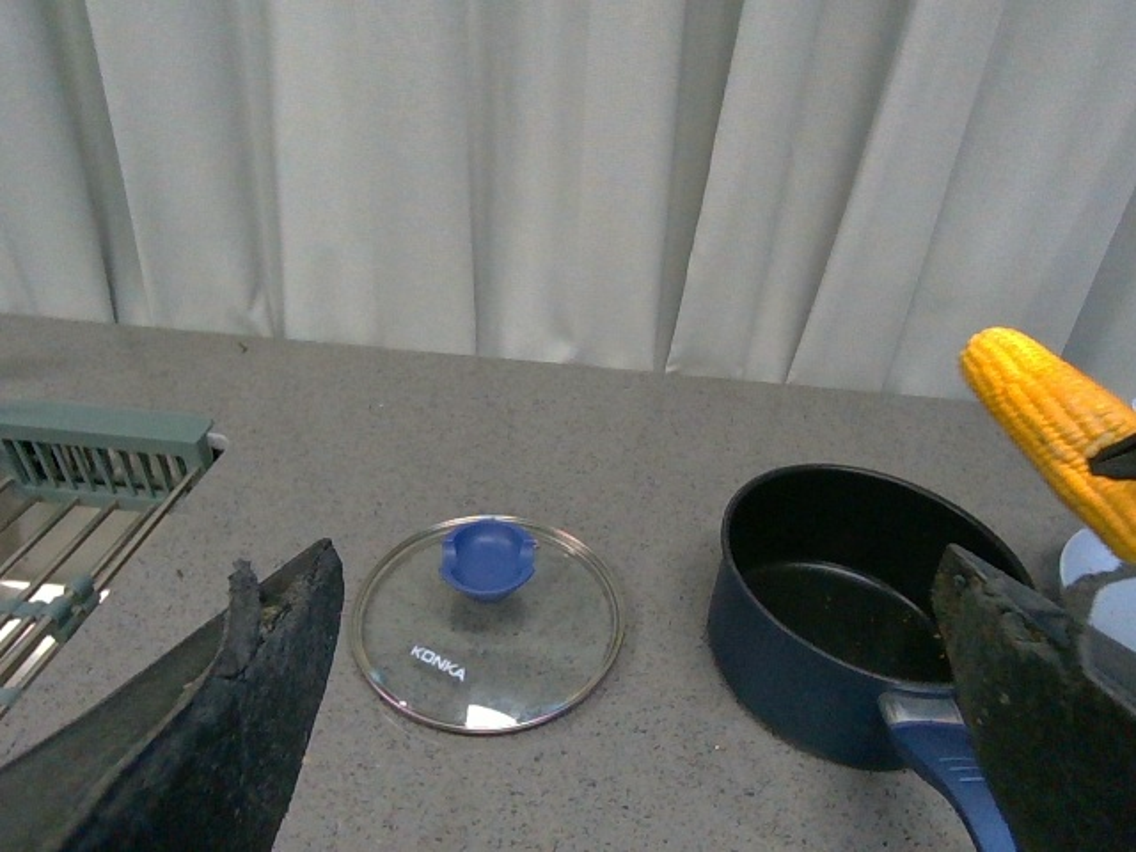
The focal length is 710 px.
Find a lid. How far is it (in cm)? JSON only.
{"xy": [487, 625], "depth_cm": 44.4}
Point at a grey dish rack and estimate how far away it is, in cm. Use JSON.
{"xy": [93, 474], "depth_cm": 63.1}
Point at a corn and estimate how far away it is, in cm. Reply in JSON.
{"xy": [1058, 416], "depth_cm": 28.6}
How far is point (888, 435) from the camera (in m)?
0.66
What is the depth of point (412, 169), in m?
0.64
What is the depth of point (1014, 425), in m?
0.30
